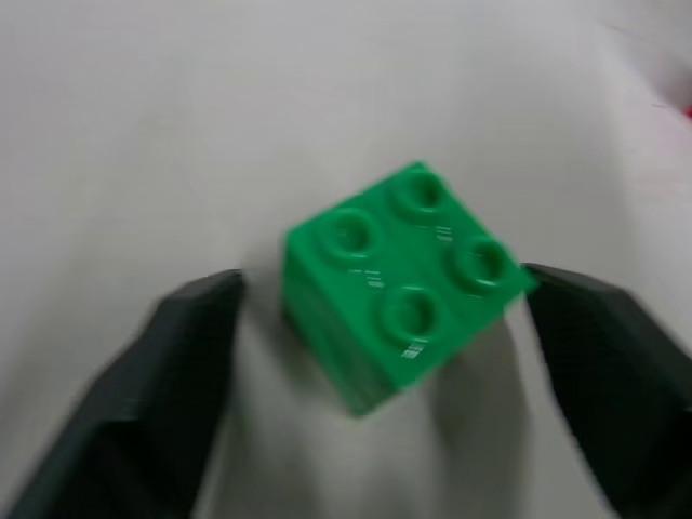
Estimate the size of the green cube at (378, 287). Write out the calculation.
Physical size ≈ 4.5 cm
Opposite edges: (304, 339), (477, 220)
Size in pixels = √((477 - 304)² + (339 - 220)²) = 210 px
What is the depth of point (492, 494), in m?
0.089
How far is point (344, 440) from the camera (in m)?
0.091
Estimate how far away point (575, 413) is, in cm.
8.0
